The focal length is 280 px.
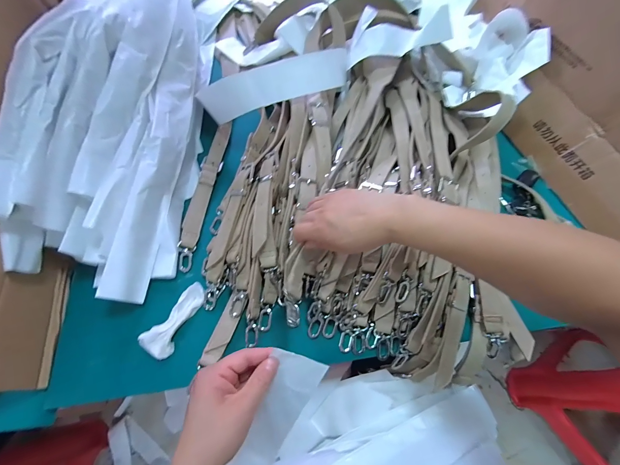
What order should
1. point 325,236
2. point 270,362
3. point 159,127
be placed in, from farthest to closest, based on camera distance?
point 159,127
point 325,236
point 270,362

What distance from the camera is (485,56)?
60.9 centimetres

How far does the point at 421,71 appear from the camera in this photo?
589 millimetres

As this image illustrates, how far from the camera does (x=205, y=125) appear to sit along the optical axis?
55.4 cm

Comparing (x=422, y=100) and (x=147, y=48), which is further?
(x=422, y=100)

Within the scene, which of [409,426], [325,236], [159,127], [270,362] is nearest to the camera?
[270,362]

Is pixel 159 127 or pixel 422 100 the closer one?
pixel 159 127

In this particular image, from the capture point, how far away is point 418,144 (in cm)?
47.2

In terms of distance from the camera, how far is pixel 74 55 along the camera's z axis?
1.255ft

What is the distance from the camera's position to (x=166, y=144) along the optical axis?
0.431m

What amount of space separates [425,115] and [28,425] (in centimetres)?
73.0

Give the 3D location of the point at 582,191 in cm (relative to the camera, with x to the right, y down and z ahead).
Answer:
(50.7, -7.7, 53.0)

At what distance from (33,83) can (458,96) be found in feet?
2.299

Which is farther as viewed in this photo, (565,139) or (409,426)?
(565,139)

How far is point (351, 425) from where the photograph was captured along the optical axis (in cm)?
41.8

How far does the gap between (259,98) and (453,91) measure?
41.4 cm

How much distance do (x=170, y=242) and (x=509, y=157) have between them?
68.4cm

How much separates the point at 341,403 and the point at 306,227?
0.284 meters

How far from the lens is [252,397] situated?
0.258m

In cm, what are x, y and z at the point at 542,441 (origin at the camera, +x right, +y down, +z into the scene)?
(79.5, 71.5, 97.2)

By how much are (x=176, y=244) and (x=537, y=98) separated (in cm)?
73.7

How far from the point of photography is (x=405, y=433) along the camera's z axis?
14.66 inches

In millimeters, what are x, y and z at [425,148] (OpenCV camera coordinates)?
(193, -140, 477)
